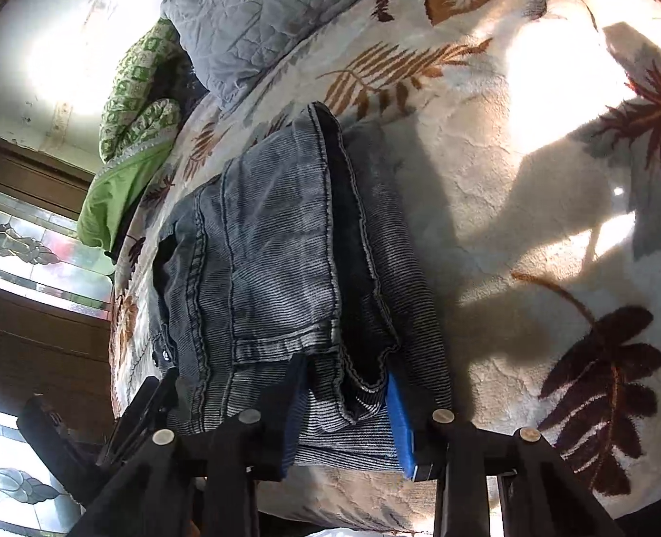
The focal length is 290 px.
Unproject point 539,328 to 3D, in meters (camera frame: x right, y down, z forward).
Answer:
(0.080, 0.022, 0.090)

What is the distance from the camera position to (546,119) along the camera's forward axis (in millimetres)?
106

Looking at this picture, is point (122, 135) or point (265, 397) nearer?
point (265, 397)

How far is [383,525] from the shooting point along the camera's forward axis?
116 mm

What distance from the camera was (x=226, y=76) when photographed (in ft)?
1.271

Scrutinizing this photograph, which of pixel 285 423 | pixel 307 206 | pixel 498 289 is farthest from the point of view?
pixel 307 206

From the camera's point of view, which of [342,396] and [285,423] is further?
[342,396]

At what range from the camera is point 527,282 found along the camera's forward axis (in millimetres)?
99

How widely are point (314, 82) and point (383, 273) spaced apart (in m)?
0.263

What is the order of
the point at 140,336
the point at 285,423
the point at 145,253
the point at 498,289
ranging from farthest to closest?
the point at 145,253 > the point at 140,336 > the point at 498,289 > the point at 285,423

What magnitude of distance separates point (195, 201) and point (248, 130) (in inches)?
7.45

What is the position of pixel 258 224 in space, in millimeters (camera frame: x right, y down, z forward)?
(-40, -24, 156)

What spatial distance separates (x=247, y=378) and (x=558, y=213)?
0.163 metres

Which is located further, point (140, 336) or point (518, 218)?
point (140, 336)

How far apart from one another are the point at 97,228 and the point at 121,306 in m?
0.231

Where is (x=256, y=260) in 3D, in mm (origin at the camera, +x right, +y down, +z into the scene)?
(-39, -5, 150)

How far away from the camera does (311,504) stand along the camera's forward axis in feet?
0.471

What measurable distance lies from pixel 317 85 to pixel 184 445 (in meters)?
0.323

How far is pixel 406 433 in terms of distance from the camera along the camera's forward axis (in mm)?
70

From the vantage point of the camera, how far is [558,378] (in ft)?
0.262

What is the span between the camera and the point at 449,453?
0.060 meters

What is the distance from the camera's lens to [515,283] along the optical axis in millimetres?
102

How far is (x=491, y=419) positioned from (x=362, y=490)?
0.080 m
